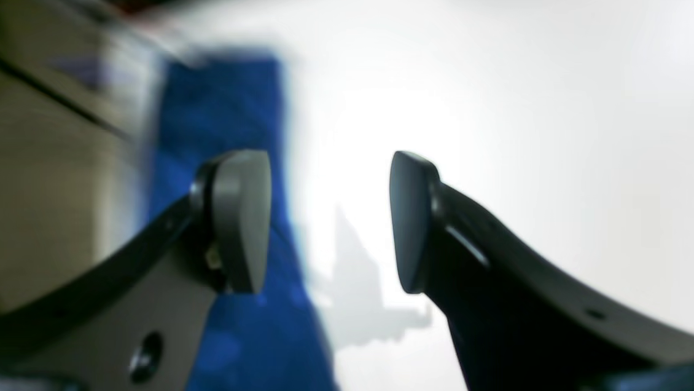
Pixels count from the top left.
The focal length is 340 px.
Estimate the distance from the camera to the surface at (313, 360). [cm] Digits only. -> 22.7
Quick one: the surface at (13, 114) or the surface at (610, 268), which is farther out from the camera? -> surface at (13, 114)
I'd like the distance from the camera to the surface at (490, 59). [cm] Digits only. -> 27.1
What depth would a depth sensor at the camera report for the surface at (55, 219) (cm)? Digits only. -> 115.6
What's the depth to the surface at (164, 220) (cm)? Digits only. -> 8.2
